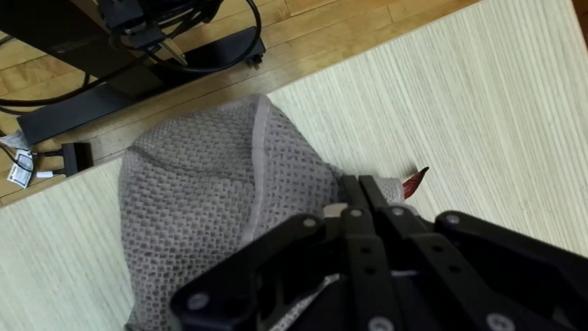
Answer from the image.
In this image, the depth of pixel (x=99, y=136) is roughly 0.891 m.
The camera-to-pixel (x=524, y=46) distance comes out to 0.284 m.
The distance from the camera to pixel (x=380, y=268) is 0.087 m.
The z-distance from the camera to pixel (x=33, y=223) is 0.222 m.
